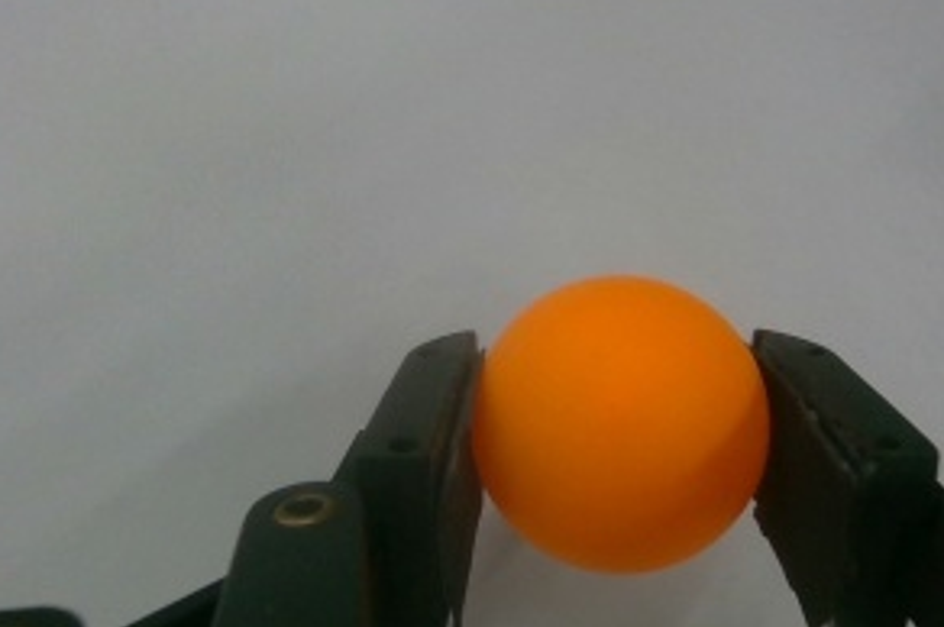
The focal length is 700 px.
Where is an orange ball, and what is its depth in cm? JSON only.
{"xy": [619, 428], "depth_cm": 6.9}
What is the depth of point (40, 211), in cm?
14.7
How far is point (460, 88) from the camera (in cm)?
18.8
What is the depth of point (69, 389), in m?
0.131
